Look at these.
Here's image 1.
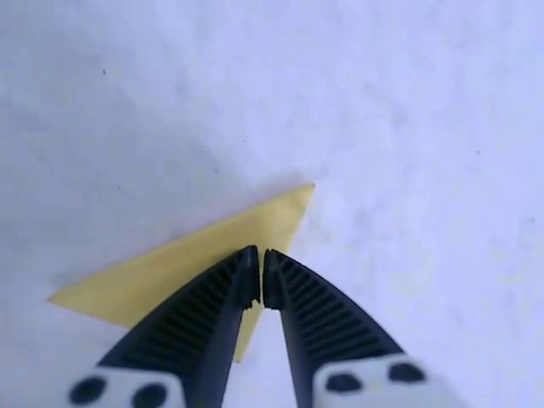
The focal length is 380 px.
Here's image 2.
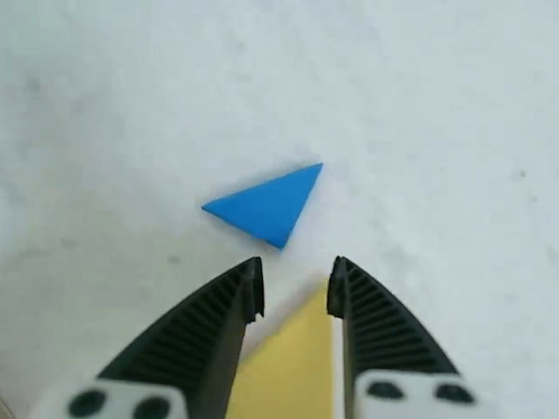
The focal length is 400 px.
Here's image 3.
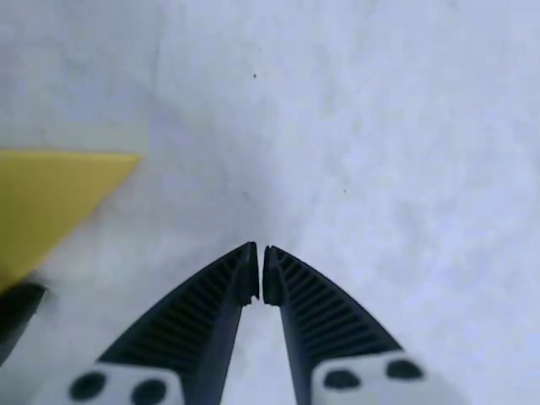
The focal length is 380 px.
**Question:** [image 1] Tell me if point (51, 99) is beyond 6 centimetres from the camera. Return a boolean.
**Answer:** true

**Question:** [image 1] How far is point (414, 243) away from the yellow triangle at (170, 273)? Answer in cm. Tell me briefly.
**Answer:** About 9.0 centimetres apart.

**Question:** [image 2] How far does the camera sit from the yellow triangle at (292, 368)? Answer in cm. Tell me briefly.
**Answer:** It's roughly 16.0 centimetres from the lens.

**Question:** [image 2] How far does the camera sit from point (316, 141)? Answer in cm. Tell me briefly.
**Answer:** 14.6 centimetres from the camera.

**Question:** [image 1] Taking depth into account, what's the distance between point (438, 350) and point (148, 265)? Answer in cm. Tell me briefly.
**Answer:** The distance is about 11.6 centimetres.

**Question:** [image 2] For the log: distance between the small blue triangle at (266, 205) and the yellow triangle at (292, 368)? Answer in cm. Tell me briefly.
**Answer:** They're about 6.7 centimetres apart.

